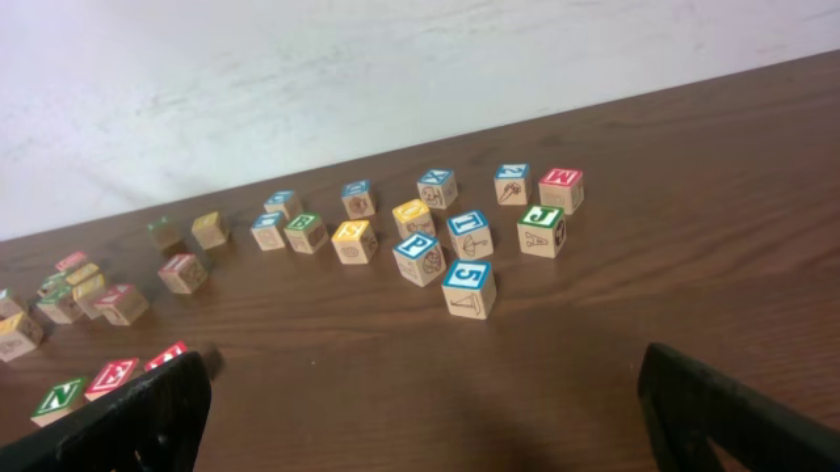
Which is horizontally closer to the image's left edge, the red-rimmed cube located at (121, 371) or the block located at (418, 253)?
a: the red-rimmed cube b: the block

a

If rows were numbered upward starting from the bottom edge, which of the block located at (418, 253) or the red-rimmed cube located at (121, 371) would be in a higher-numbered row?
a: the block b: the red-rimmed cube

a

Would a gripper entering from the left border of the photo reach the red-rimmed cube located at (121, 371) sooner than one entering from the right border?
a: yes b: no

a

